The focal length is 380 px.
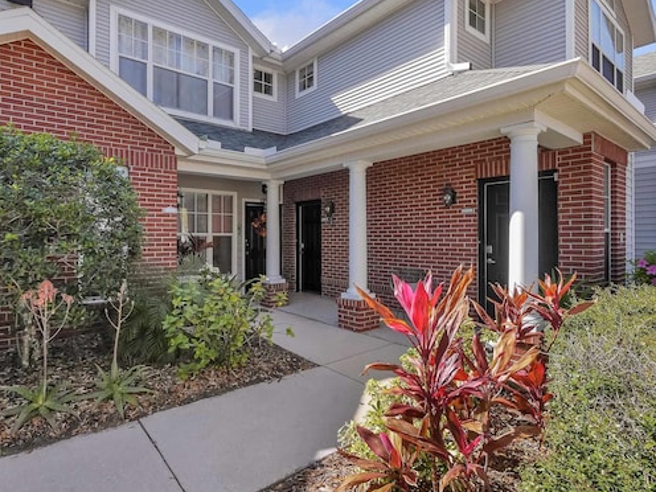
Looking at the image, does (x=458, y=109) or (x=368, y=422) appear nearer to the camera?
(x=368, y=422)

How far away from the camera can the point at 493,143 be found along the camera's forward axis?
6079mm

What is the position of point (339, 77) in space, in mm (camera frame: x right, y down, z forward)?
(232, -4020, 8989)

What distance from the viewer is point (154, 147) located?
17.9ft

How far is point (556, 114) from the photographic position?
15.6 ft

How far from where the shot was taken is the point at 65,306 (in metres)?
3.89

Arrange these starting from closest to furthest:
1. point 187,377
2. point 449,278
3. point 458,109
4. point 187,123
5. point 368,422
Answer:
1. point 368,422
2. point 187,377
3. point 458,109
4. point 449,278
5. point 187,123

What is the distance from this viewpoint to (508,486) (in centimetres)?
234

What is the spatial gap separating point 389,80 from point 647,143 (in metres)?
4.47

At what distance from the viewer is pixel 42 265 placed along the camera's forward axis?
332 cm

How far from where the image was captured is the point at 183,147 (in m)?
5.64

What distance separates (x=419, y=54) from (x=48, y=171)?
660 centimetres

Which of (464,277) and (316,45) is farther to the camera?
(316,45)

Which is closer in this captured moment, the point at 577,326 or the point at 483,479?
the point at 483,479

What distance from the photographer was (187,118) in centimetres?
810

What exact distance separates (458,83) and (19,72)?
5.78m

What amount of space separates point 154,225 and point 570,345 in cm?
513

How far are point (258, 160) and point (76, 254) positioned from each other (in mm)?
3994

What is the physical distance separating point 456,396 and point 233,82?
8.88 meters

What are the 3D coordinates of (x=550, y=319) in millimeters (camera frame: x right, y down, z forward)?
(1705, 558, 3171)

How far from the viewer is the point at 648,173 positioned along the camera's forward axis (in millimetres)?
10321

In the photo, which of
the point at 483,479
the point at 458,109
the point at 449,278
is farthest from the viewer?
the point at 449,278

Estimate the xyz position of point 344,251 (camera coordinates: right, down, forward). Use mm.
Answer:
(318, 109, 8406)
